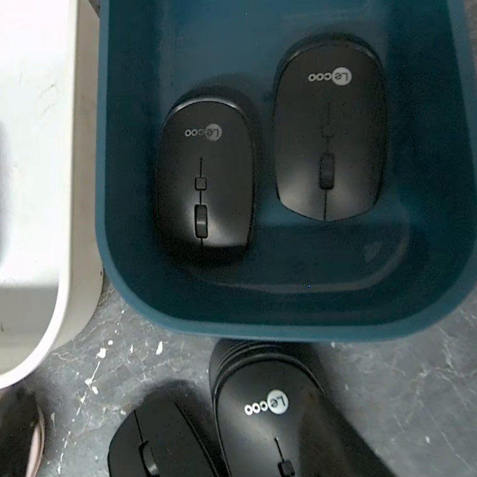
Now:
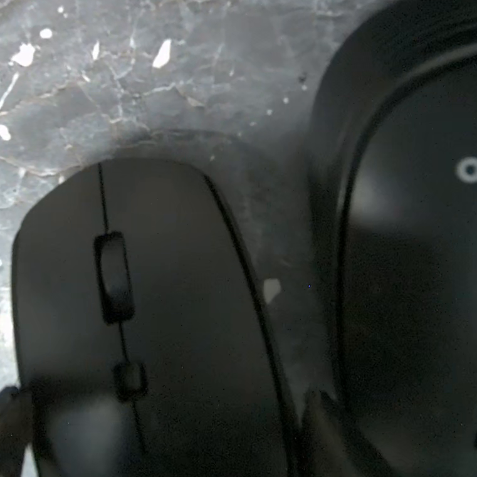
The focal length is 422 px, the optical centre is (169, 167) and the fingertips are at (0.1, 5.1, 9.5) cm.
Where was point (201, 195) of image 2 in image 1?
[178, 417]
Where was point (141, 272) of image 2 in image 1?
[159, 456]
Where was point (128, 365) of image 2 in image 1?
out of view
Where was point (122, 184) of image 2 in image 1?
[146, 415]
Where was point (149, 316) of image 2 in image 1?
[165, 475]
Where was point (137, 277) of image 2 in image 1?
[158, 459]
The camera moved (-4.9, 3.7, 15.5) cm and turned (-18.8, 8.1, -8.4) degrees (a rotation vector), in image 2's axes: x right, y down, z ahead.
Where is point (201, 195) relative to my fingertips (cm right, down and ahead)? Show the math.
Same point in image 1: (178, 417)
Lens distortion: small
With the camera's turn undone = (178, 417) rotated by (18.8, -8.1, 8.4) degrees = (97, 252)
Shift in x = 97 - 201 = -104 px
Pixels from centre = 97 - 169 = -72 px
Depth = (focal length * move right - pixels from centre * move ahead) / shift = (422 * (-4.9) - (-72) * 15.5) / (-104) = (-2067.8 - (-1116)) / (-104) = -951.8 / (-104) = 9.2 cm
Right of the camera = (x - centre x) * depth / focal length = (201 - 169) * 9.2 / 422 = 0.7 cm
Down from the camera = (y - centre y) * depth / focal length = (195 - 167) * 9.2 / 422 = 0.6 cm
From the fingertips = (right, down, depth) - fingertips = (0.7, 0.6, 9.2) - (0.1, 5.1, 9.5) = (0.6, -4.5, -0.3) cm
Between the fingers? no
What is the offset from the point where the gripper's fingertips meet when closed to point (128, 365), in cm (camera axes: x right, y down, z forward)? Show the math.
Same point in image 1: out of view, so can't triangulate
Estimated depth ≈ 8.4 cm
Right of the camera ≈ -0.8 cm
Down from the camera ≈ 3.7 cm
From the fingertips = (right, down, depth) - fingertips = (-0.8, 3.7, 8.4) - (0.1, 5.1, 9.5) = (-0.9, -1.4, -1.1) cm
Between the fingers? maybe
